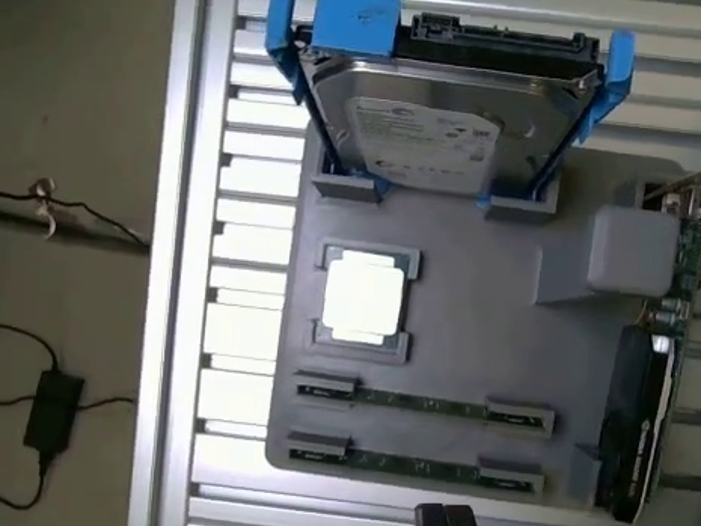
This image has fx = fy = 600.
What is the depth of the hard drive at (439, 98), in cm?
21.2
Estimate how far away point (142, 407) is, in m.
0.358
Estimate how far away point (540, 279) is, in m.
0.331
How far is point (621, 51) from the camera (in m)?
0.178
